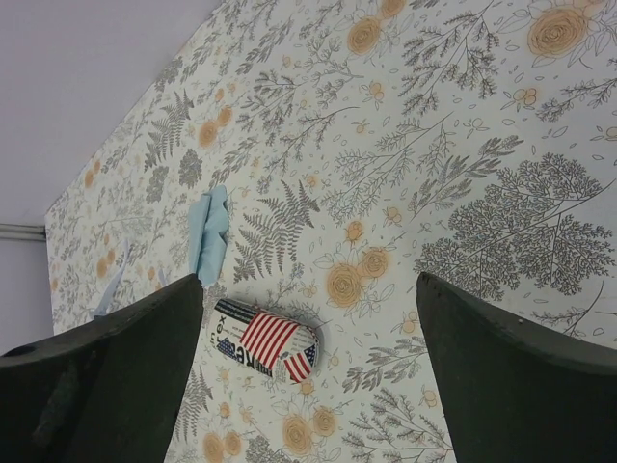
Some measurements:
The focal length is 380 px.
Depth reading at the case at pixel <267, 340>? Give it in inches. Leave out the unit.
15.4
Of the spot at <437, 273> and the spot at <45, 367>, which one is farther from the camera?
spot at <437, 273>
Is the spot at <43, 352> at a shallower depth than the spot at <569, 195>?
yes
At what distance from the camera does the spot at <372, 31> appear? Give it in inches. Leave out the unit.
15.5
quick q: the spot at <209, 53> farther from cam than the spot at <98, 150>?
no
What's the straight distance from the spot at <372, 31> over to the case at pixel <267, 340>? Give it in inches. Leave out the unit.
13.4
